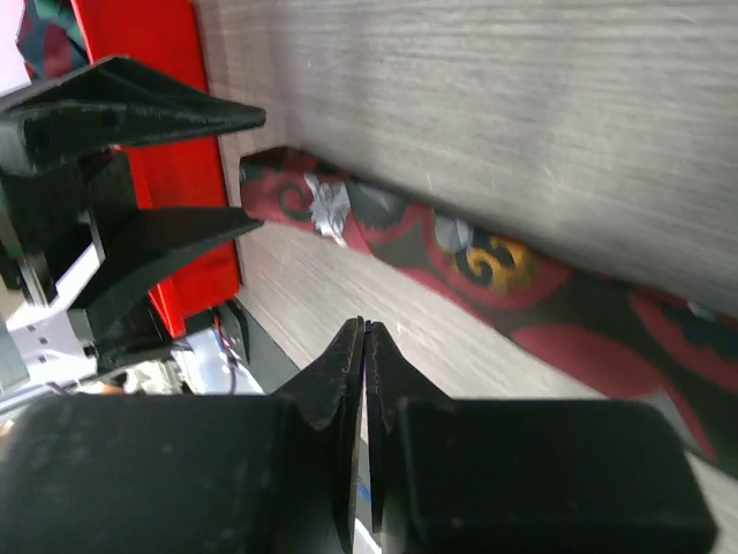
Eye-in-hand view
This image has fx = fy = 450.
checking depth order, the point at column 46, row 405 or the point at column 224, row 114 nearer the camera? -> the point at column 46, row 405
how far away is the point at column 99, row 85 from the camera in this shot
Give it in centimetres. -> about 20.7 centimeters
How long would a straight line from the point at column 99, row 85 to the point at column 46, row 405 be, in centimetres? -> about 22.2 centimeters
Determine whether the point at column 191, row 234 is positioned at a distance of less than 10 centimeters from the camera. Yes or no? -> no
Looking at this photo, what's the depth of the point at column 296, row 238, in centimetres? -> about 31.0 centimeters
